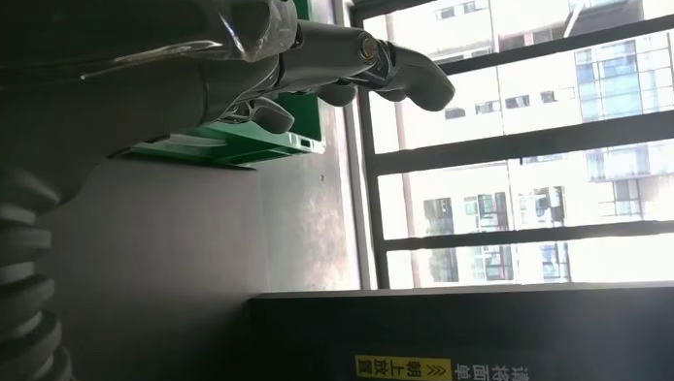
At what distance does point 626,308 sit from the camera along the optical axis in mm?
308

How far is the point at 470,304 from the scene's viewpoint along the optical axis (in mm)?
359

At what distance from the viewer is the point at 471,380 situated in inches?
13.98

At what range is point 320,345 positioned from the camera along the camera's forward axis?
41.8cm

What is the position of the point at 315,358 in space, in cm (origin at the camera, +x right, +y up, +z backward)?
(-2.2, -17.0, -42.0)

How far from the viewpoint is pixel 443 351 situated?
1.201 ft

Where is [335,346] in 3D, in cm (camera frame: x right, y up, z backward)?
(-0.1, -15.5, -41.1)

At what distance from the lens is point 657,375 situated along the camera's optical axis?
0.975 feet

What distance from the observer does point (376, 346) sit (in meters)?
0.393

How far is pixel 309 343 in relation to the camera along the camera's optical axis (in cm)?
42.3

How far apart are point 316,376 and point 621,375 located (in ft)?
0.869

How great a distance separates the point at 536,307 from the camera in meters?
0.336

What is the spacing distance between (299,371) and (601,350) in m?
0.274

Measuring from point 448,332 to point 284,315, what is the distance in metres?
0.169

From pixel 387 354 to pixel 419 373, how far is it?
0.107 feet

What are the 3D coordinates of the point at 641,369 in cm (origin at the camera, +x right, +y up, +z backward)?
(22.6, -13.3, -30.2)
